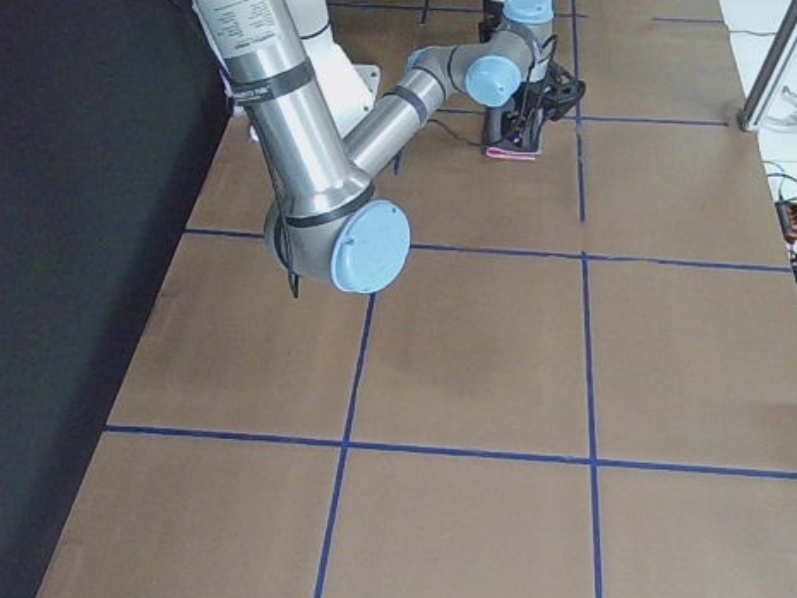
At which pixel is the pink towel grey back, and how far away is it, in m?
(497, 151), 1.391 m
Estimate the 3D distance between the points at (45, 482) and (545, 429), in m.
0.832
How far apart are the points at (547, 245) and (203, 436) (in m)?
0.705
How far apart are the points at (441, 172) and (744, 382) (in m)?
0.721
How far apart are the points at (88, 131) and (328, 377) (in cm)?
57.9
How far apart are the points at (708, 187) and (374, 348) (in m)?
0.778
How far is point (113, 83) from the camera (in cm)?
112.7
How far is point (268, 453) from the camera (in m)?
1.012
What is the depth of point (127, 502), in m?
0.971
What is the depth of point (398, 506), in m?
0.966
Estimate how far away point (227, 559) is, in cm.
92.4
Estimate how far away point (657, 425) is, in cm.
104.0
